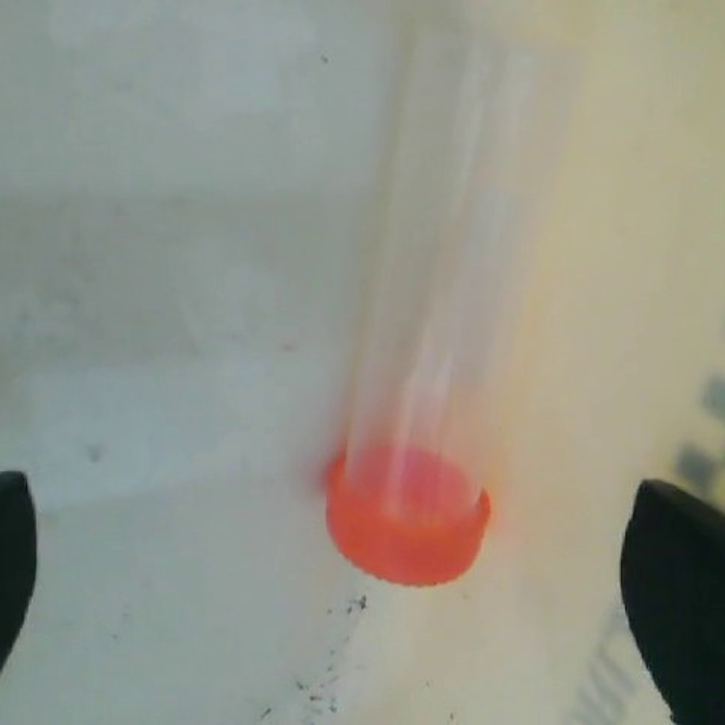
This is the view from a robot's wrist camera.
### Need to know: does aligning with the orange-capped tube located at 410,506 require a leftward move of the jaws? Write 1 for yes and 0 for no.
0

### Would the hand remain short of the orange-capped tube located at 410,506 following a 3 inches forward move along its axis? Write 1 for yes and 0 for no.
0

